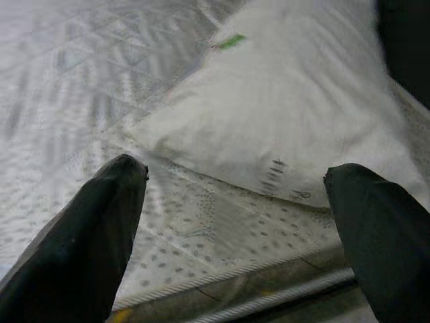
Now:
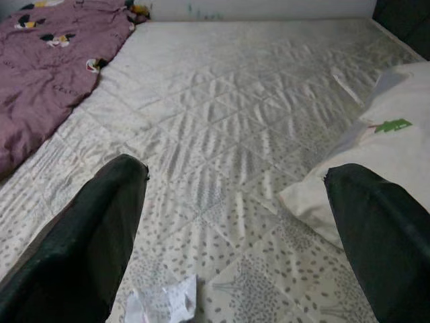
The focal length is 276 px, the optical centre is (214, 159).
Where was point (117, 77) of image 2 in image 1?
out of view
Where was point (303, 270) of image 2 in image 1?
[166, 203]
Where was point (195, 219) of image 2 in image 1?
[44, 181]
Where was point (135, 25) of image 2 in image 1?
out of view
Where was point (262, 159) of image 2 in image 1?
[123, 102]
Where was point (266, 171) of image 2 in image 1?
[127, 114]
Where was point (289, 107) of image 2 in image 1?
[153, 44]
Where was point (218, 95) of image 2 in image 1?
[70, 39]
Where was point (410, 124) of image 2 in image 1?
[245, 37]
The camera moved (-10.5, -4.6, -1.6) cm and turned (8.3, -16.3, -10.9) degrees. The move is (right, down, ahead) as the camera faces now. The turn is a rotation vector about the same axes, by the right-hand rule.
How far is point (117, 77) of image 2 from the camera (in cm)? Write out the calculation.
Match in image 1: out of view, so can't triangulate
Estimated depth ≈ 90.0 cm
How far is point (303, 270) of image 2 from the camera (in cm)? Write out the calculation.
Match in image 1: (166, 203)
Lens distortion: small
Without the rotation = (166, 203) rotated by (-8.3, 16.3, 10.9) degrees = (233, 242)
Disparity in x = 233 - 303 = -70 px
Pixels from centre = 233 - 214 = 19 px
Depth = (focal length · move right - pixels from centre · move ahead) / disparity = (276 · (-10.5) - 19 · (-1.6)) / (-70) = (-2898 - (-30.4)) / (-70) = -2867.6 / (-70) = 41.0 cm
